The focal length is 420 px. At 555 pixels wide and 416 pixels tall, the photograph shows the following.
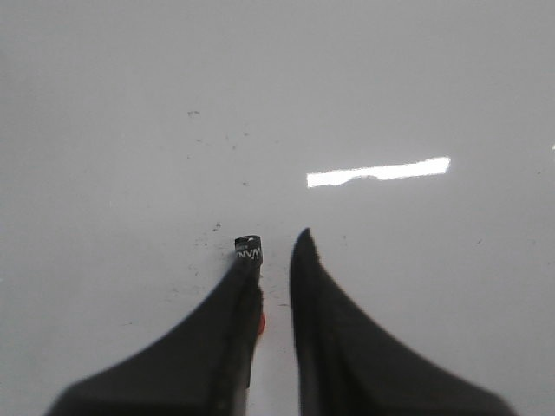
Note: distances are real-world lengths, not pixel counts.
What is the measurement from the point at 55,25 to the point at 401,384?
38.7 cm

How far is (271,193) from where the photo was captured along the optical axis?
34.3cm

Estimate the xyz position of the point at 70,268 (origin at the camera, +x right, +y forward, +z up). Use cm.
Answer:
(-16.7, 34.4, -6.4)

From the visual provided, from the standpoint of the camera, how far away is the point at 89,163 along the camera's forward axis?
1.137ft

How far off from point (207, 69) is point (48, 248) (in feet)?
0.634

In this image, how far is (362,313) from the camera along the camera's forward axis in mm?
87

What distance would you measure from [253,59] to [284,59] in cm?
2.5

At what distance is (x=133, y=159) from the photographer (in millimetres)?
346

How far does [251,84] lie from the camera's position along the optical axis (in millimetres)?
346

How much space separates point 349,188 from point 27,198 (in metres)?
0.261

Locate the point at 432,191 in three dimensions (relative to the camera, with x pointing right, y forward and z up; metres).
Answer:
(0.123, 0.340, -0.002)

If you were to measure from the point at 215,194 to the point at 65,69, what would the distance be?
0.159m

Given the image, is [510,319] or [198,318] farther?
[510,319]

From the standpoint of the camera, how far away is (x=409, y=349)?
73 millimetres

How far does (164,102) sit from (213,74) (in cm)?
4.6

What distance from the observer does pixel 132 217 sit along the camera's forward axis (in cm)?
34.4

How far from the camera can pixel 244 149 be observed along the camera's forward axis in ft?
1.130

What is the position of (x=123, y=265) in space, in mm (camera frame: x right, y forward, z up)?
(-124, 343, -62)

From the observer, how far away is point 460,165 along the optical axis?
0.340 m

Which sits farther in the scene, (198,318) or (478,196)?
(478,196)
